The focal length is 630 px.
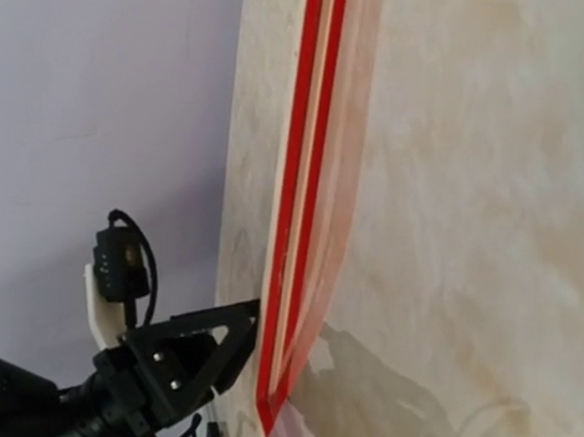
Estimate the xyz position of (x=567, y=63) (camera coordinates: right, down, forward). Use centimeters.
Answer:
(7.2, -4.1, 15.5)

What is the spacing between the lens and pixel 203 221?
0.75 meters

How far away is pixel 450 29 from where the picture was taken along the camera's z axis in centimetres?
21.5

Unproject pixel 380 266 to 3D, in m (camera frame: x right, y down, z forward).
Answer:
(0.038, 0.021, 0.272)

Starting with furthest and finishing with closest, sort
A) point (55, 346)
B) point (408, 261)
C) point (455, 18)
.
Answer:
point (55, 346)
point (408, 261)
point (455, 18)

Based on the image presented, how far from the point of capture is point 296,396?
1.291 feet

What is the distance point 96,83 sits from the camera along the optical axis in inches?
25.64

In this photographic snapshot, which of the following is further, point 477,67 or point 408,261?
point 408,261

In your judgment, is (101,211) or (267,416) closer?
(267,416)

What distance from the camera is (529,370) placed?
16.9 cm

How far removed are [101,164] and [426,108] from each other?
529 mm

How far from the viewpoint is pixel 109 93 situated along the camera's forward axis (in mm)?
659

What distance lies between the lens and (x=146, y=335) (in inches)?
16.16

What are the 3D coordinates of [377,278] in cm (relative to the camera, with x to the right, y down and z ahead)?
(3.7, 2.7, 27.7)

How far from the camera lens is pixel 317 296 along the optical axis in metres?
0.36

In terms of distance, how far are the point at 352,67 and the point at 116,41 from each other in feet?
1.33

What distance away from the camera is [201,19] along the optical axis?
0.65 metres

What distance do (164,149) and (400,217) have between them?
19.30 inches

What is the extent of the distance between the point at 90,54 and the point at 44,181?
0.505 ft

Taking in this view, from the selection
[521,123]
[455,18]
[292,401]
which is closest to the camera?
[521,123]

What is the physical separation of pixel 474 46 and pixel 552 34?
41mm

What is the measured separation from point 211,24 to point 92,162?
0.659ft

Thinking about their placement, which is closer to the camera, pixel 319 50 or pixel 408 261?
pixel 408 261
